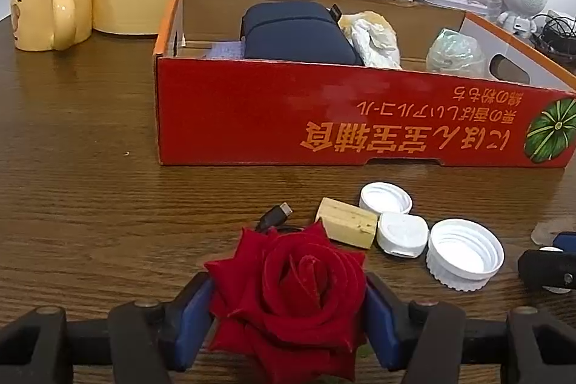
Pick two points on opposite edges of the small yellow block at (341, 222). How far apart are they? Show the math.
Real size ≈ 3.1 cm
Endpoints: (317, 215), (375, 232)
Size in pixels = √((375 - 317)² + (232 - 215)²) = 60 px
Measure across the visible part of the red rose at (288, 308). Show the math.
Real size ≈ 4.4 cm
Endpoints: (212, 313), (361, 305)
Size in pixels = √((361 - 212)² + (313 - 305)²) = 149 px
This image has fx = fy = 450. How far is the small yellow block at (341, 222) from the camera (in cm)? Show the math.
Distance from the camera = focal length × real size / size in pixels = 450 × 3.1 / 60 = 23.2 cm
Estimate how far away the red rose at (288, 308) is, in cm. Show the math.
Distance from the camera = focal length × real size / size in pixels = 450 × 4.4 / 149 = 13.3 cm
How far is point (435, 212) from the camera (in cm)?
26.4
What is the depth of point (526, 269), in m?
0.209
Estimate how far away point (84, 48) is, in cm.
43.6
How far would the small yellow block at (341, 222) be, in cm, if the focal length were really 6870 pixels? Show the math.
Distance from the camera = focal length × real size / size in pixels = 6870 × 3.1 / 60 = 354.9 cm
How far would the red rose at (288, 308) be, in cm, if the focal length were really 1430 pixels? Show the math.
Distance from the camera = focal length × real size / size in pixels = 1430 × 4.4 / 149 = 42.2 cm
